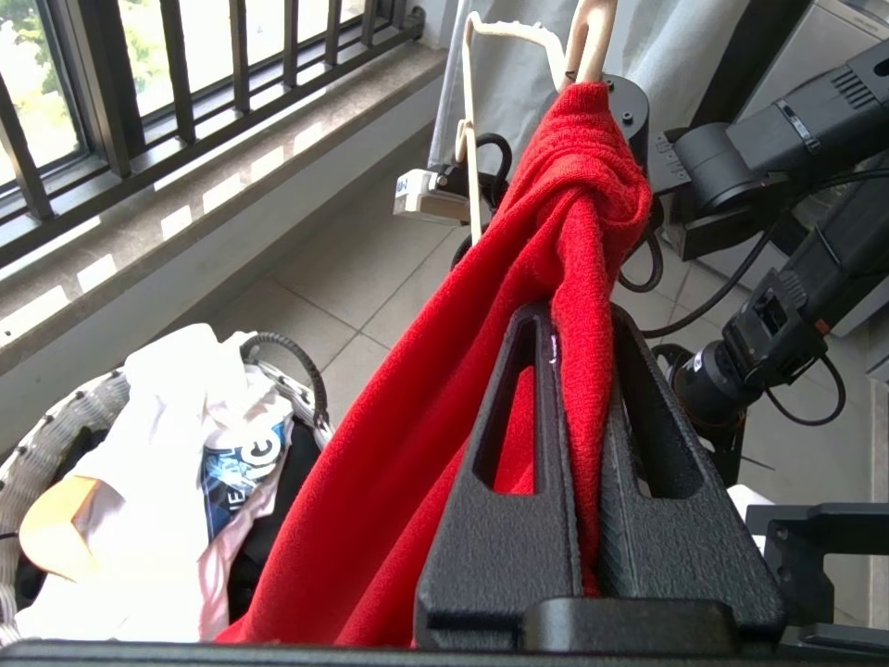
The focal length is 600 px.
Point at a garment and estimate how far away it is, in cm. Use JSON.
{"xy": [183, 461], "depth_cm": 67.4}
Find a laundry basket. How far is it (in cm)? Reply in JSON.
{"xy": [89, 409], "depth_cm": 70.4}
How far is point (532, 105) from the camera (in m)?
0.958
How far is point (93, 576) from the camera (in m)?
0.592
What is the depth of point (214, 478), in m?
0.674
